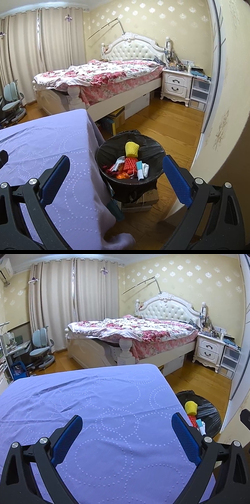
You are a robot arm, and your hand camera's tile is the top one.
- more distant of the cardboard box at pixel (147, 200) / pixel (202, 59): pixel (202, 59)
- depth to the pale blue-and-white packet at pixel (140, 169) (cm): 41
- viewer distance to the loose cloth overhang at pixel (93, 179) (cm): 23
- distance camera to the trash bin at pixel (156, 154) (cm): 46
